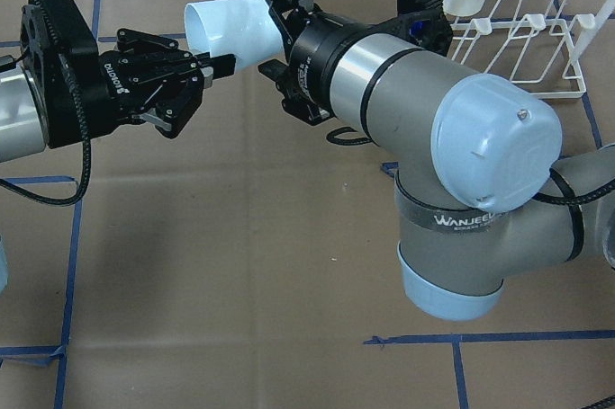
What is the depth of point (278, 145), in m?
0.900
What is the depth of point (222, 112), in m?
0.929
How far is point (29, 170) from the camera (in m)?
0.905
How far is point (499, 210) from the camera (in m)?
0.387
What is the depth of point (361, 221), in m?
0.843
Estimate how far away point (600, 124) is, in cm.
88.6
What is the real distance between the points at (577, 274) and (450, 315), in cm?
43.0
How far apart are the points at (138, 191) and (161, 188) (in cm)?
3.3
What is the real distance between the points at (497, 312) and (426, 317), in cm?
8.8
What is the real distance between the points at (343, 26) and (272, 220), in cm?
41.0
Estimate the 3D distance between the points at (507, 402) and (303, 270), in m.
0.285
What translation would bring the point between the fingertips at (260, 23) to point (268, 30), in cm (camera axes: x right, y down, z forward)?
0.7, 1.0, -1.7
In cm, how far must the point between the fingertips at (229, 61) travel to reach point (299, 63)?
11.1
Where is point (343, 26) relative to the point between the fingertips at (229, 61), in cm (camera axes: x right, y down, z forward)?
9.0, -0.6, -11.0
